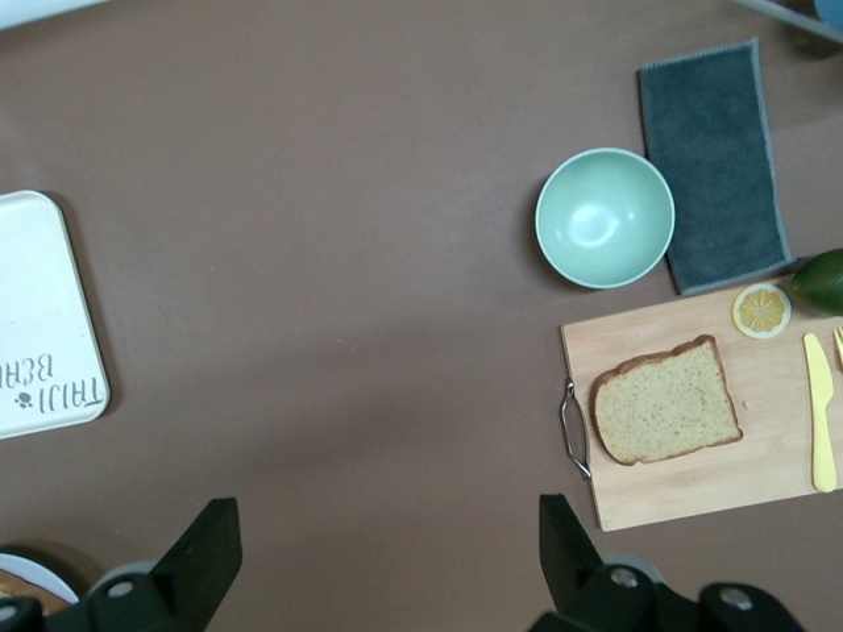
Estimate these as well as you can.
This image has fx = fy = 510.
Can the hand, opened 2 cm, get around the lemon slice at (761, 306)?
Answer: nope
Work out how far the cutting board at (761, 468) is from the camera's viewpoint.
Answer: 54.8 cm
Judging by the image, how wide do you think the plain brown bread slice at (663, 407) is?
Answer: 13.9 cm
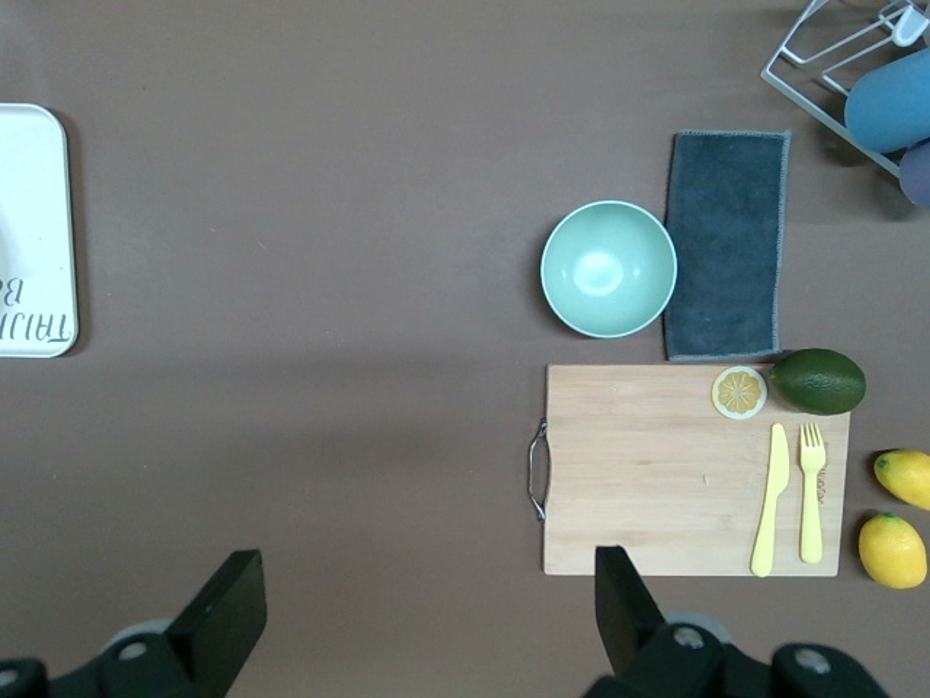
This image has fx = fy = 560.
Work out how far the cutting board at (657, 476) is from the camera's viewpoint.
Answer: 61.3 cm
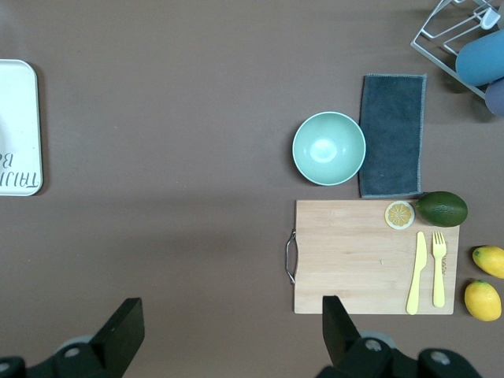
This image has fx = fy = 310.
Work out how far the cutting board at (356, 259) is from the camera's viewpoint.
Answer: 61.4 cm
